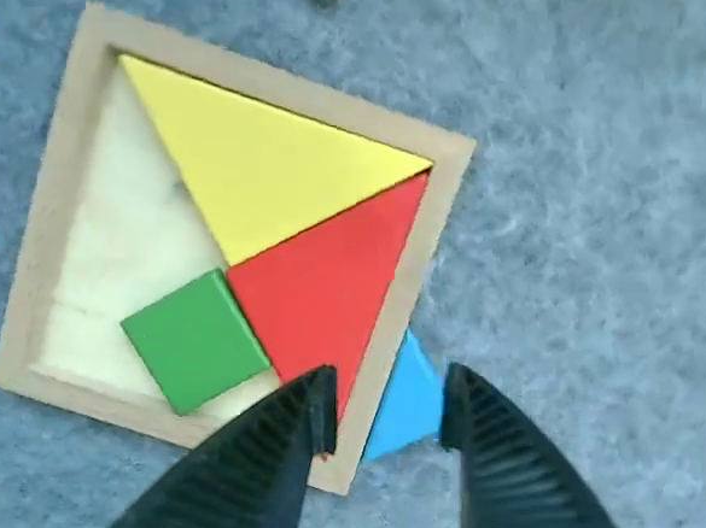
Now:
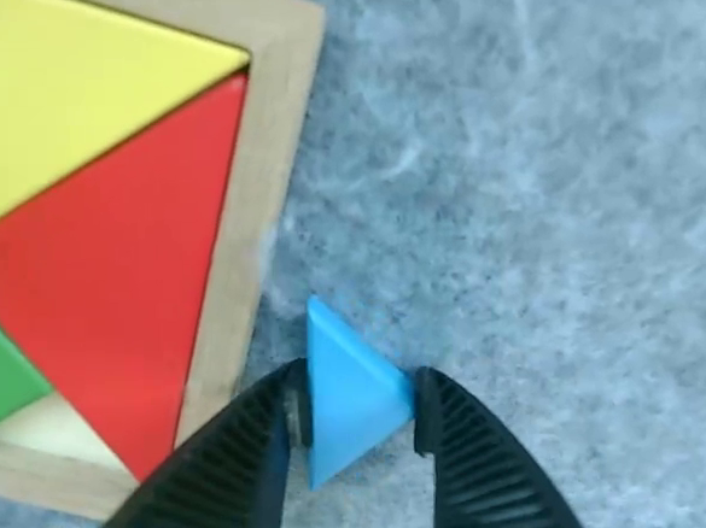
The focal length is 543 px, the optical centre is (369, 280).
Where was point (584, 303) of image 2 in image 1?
[617, 322]
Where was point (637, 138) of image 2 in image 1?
[645, 218]
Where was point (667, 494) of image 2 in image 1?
[685, 468]
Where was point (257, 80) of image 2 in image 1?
[434, 176]
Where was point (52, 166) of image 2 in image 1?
[310, 219]
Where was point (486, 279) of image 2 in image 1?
[555, 303]
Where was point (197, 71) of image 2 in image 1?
[402, 170]
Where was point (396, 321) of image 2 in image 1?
[494, 330]
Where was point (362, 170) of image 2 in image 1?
[482, 231]
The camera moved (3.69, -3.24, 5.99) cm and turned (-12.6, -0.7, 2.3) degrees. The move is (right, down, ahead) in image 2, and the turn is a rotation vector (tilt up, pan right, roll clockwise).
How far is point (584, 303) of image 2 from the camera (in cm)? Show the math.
Same point in image 1: (617, 322)
Lens distortion: small
With the camera's turn undone = (617, 322) rotated by (12.6, 0.7, -2.3) degrees = (627, 192)
Parallax in y = 192 − 303 = -111 px
Pixels from centre = 192 − 280 = -88 px
Depth = (focal length × move down − pixels from centre × move ahead) / parallax = (543 × (-3.24) − (-88) × 5.99) / (-111) = (-1759.32 − (-527.12)) / (-111) = -1232.2 / (-111) = 11.1 cm
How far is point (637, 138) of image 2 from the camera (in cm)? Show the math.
Same point in image 1: (645, 218)
Lens distortion: small
With the camera's turn undone = (645, 218) rotated by (12.6, 0.7, -2.3) degrees = (663, 79)
Parallax in y = 79 − 138 = -59 px
Pixels from centre = 79 − 280 = -201 px
Depth = (focal length × move down − pixels from centre × move ahead) / parallax = (543 × (-3.24) − (-201) × 5.99) / (-59) = (-1759.32 − (-1203.99)) / (-59) = -555.33 / (-59) = 9.4 cm
